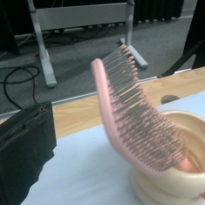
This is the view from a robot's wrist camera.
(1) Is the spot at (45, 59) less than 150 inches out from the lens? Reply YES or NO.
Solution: YES
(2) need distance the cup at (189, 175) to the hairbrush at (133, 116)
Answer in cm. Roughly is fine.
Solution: 10 centimetres
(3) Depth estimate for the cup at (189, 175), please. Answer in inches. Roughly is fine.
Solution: 6 inches
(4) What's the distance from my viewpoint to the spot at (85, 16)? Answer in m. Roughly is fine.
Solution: 1.51 metres
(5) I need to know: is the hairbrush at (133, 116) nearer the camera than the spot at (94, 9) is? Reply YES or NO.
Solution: YES
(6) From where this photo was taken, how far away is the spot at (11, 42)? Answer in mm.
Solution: 1403 millimetres
